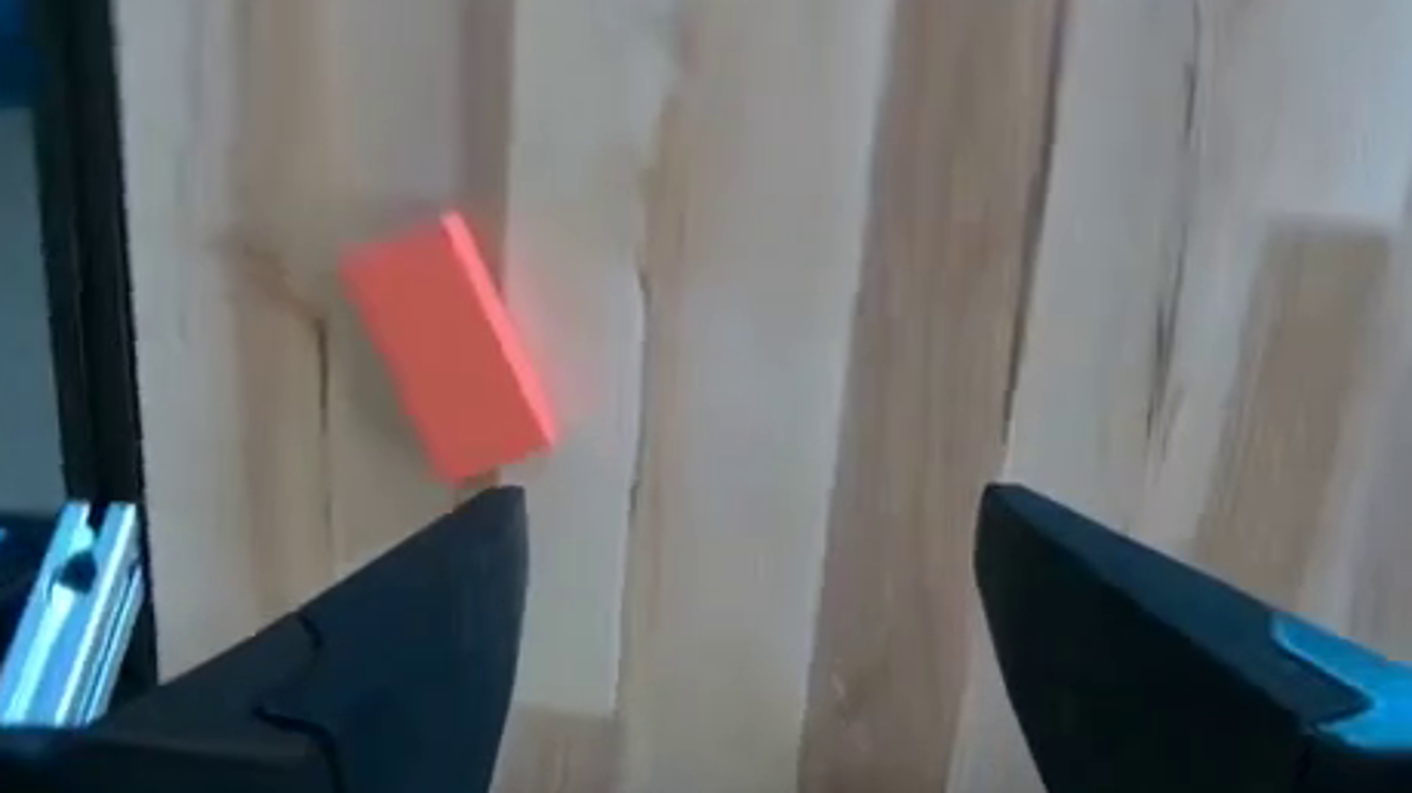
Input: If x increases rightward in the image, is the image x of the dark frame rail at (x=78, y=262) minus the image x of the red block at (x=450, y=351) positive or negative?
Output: negative
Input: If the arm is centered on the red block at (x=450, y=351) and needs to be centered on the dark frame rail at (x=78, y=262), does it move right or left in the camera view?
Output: left
